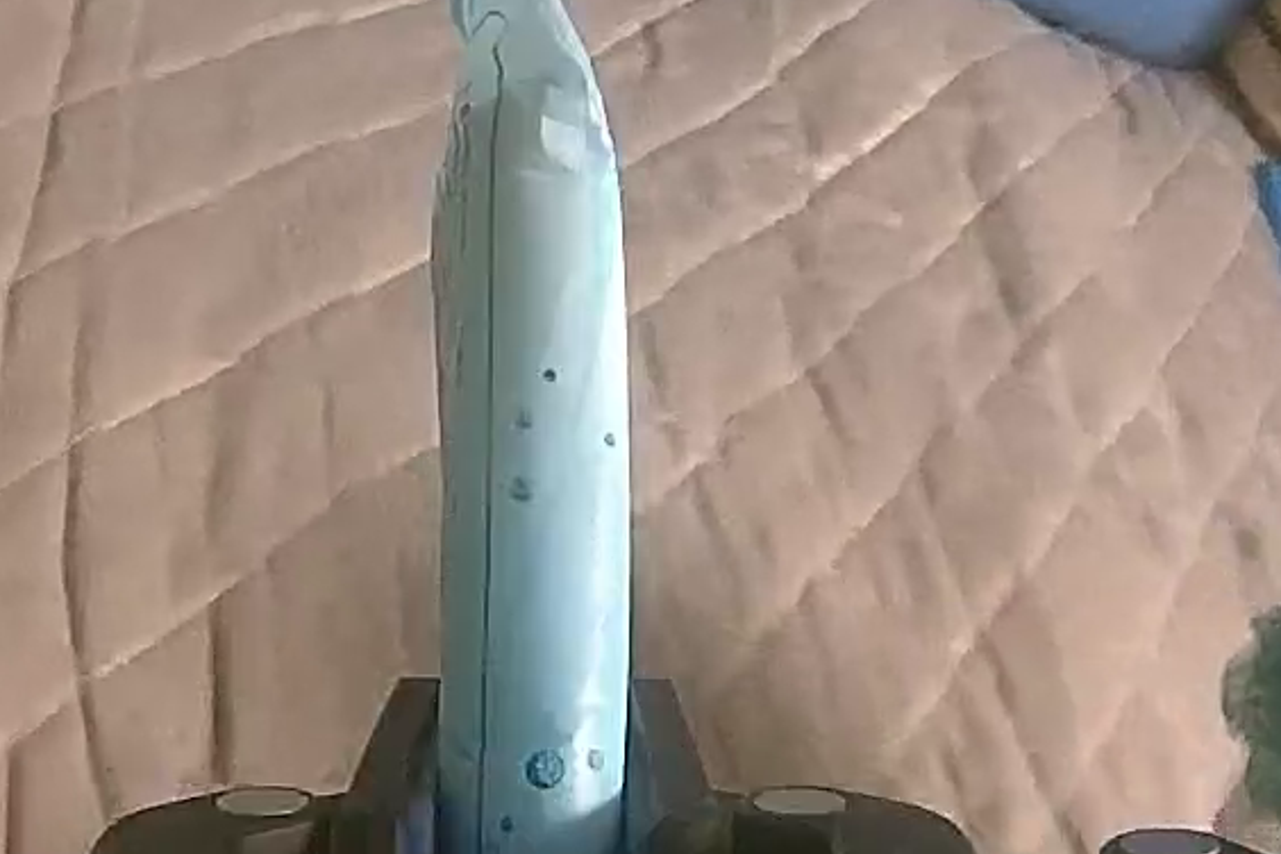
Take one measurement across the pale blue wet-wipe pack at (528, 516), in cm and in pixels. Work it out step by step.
Actual size ≈ 1.2 cm
Endpoints: (444, 517), (628, 516)
Apparent size = √((628 - 444)² + (517 - 516)²) = 184 px
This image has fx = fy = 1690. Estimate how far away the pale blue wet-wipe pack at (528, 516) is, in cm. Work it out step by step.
Depth = focal length × actual size / apparent size = 1690 × 1.2 / 184 = 11.0 cm
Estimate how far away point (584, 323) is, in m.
0.113
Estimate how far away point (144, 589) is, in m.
0.316
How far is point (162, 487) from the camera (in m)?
0.336
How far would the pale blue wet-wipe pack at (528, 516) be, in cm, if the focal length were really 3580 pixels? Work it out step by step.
Depth = focal length × actual size / apparent size = 3580 × 1.2 / 184 = 23.3 cm
